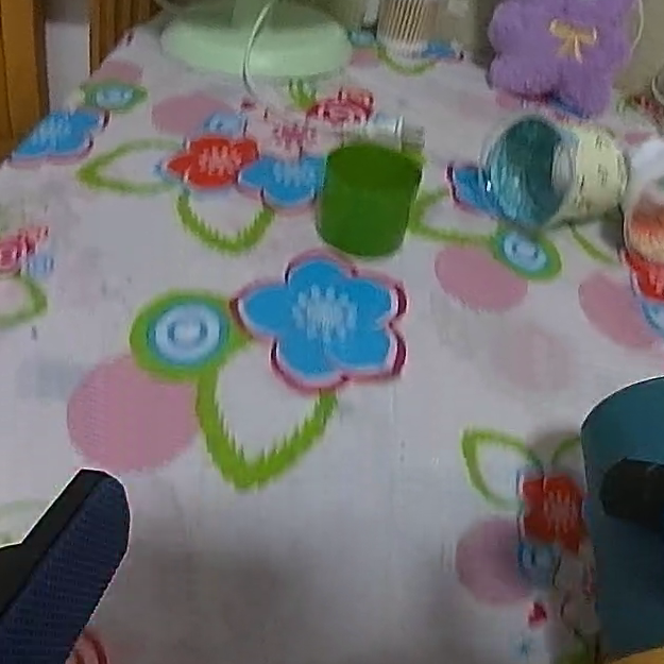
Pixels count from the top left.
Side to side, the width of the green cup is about 4.8 centimetres.
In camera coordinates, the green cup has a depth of 32.8 centimetres.
